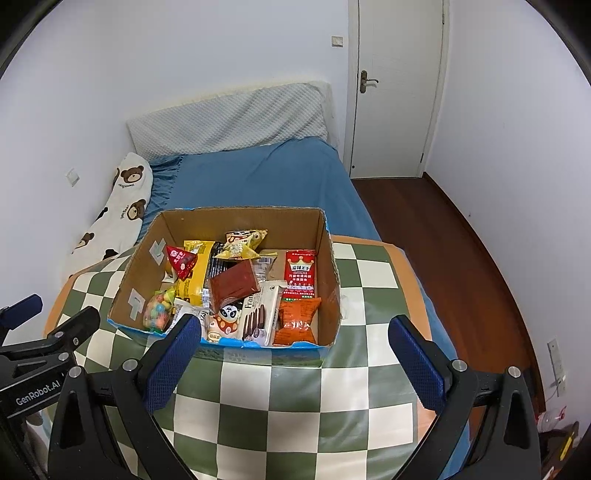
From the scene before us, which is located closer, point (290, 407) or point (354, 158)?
point (290, 407)

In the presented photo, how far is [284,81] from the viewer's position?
1220mm

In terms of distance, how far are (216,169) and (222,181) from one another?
0.517 ft

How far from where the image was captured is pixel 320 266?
0.405 m

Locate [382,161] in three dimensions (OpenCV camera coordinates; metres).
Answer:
(0.784, -0.785, 1.829)

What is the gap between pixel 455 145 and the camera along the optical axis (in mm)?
1430

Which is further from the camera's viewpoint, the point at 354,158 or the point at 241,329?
the point at 354,158

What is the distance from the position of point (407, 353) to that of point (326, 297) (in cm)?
25.1

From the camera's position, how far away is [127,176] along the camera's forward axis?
1.076 metres

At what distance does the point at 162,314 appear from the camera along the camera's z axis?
0.325 m

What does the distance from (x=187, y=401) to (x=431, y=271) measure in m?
1.461

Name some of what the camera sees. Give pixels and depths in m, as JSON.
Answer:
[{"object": "green-and-cream checked cloth", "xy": [296, 399], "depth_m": 0.293}, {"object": "grey quilted headboard cushion", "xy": [233, 118], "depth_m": 1.289}, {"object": "white panel door", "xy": [395, 89], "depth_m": 1.337}, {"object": "bed", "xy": [259, 177], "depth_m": 1.138}, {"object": "long bear-print pillow", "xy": [118, 214], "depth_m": 0.971}]

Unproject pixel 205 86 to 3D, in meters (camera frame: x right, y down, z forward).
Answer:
(-0.584, -1.074, 1.144)

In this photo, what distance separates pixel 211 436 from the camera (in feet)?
0.771

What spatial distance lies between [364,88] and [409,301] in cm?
162.5

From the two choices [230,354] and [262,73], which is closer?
[230,354]

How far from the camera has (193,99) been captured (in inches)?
46.51

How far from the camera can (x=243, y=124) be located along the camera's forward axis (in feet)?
4.354
